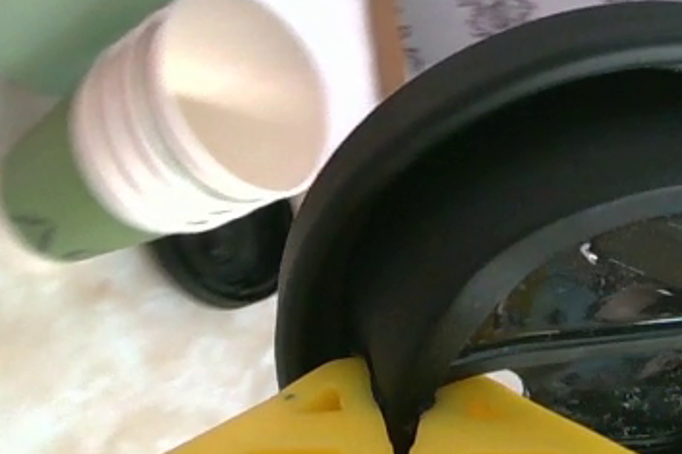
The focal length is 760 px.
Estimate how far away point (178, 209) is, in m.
0.294
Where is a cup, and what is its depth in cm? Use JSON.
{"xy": [192, 140], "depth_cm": 26.8}
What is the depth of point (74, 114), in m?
0.299
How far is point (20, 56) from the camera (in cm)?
37.5
